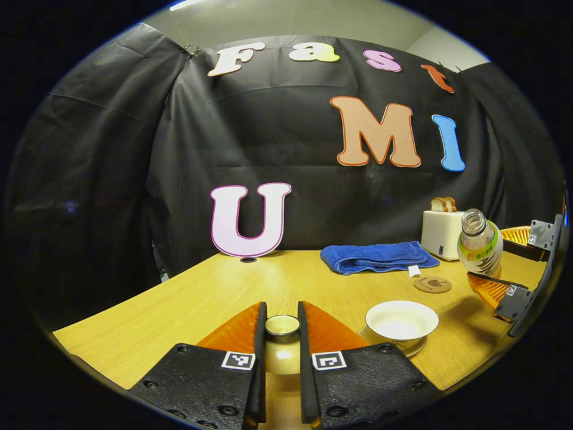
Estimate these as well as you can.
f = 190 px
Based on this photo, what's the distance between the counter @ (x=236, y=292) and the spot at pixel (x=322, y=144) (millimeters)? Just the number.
605

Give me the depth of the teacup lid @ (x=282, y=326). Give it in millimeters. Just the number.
109

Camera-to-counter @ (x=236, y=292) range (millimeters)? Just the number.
332

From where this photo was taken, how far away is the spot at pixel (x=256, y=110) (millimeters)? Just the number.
667

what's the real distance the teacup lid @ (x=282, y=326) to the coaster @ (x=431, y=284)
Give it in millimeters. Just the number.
361

